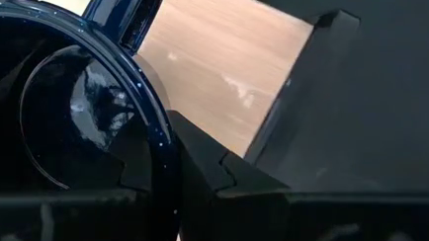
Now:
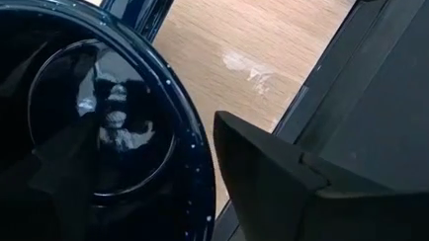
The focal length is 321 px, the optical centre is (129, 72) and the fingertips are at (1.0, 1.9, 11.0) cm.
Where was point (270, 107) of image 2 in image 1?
[251, 117]
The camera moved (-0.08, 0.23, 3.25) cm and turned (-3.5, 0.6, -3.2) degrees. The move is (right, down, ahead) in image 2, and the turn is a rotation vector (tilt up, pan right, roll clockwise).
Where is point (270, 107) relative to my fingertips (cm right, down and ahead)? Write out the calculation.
Match in image 1: (251, 117)
Lens distortion: small
With the camera's turn undone = (251, 117) rotated by (3.5, -0.6, 3.2) degrees = (244, 104)
Parallax in x = 244 - 270 = -26 px
Pixels from centre = 244 - 129 = 115 px
Depth = (focal length * move right - pixels from centre * move ahead) / parallax = (321 * (-0.08) - 115 * 3.25) / (-26) = (-25.68 - 373.75) / (-26) = -399.43 / (-26) = 15.4 cm
Right of the camera = (x - centre x) * depth / focal length = (270 - 129) * 15.4 / 321 = 6.8 cm
Down from the camera = (y - centre y) * depth / focal length = (107 - 72) * 15.4 / 321 = 1.7 cm
Offset = (right, down, depth) - fingertips = (6.8, 1.7, 15.4) - (1.0, 1.9, 11.0) = (5.8, -0.2, 4.4) cm
Between the fingers? no
